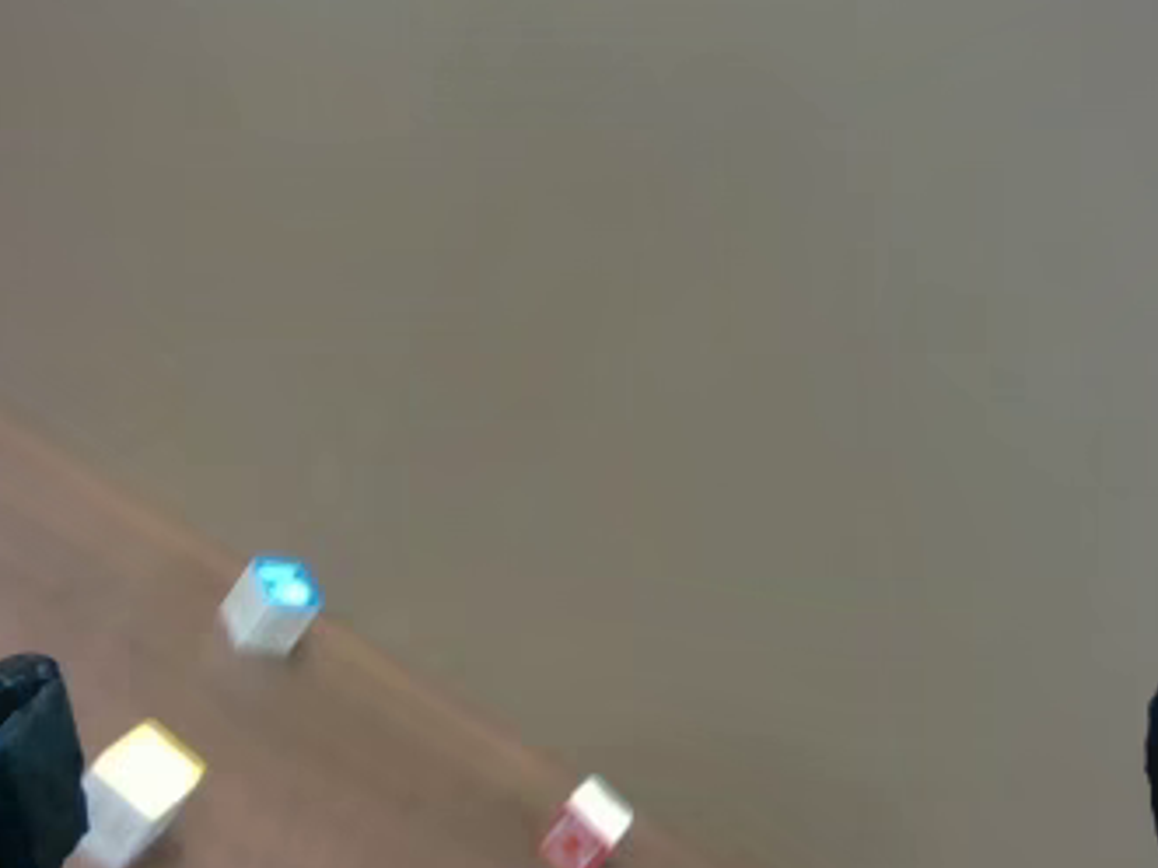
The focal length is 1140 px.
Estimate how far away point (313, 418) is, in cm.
58.8
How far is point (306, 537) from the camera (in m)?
0.603
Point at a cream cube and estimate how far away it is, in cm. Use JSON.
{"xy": [138, 782], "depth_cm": 39.9}
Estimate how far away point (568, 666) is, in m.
0.619
